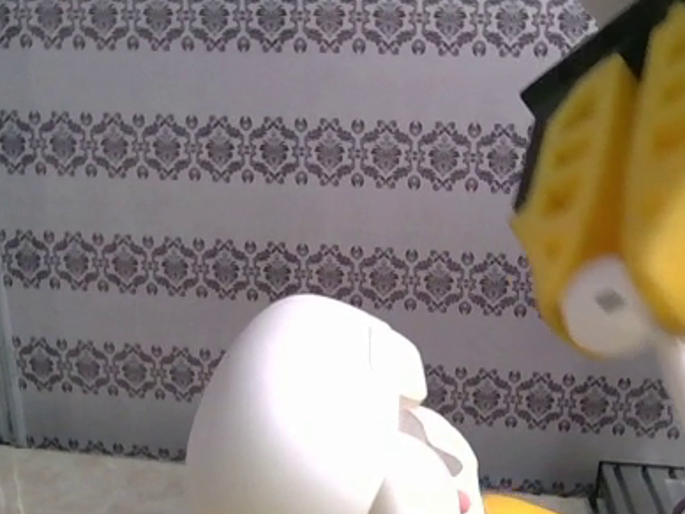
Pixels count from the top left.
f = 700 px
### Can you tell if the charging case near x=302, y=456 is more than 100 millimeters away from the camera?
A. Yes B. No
B. No

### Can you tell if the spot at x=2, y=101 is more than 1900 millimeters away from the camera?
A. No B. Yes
A. No

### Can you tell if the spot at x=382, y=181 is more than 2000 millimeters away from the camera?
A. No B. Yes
A. No

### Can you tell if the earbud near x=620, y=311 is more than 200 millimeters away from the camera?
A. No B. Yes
A. No

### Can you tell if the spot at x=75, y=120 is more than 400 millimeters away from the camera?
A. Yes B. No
A. Yes

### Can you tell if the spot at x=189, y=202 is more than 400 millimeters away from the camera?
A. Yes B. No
A. Yes

